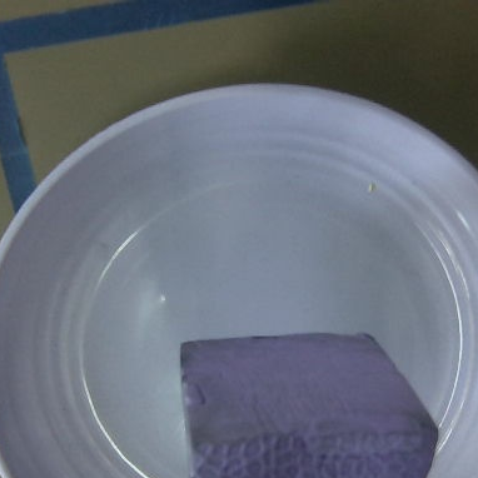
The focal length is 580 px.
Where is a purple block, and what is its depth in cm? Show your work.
Position in the image: (314, 437)
Edges: (193, 475), (430, 462)
Size in pixels = sqrt((430 - 193)^2 + (475 - 462)^2) = 237 px
Physical size ≈ 5.2 cm
Distance = focal length * physical size / size in pixels = 580 * 5.2 / 237 = 12.7 cm
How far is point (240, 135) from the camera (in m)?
0.19
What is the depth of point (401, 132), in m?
0.18
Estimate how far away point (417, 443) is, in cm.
12.5
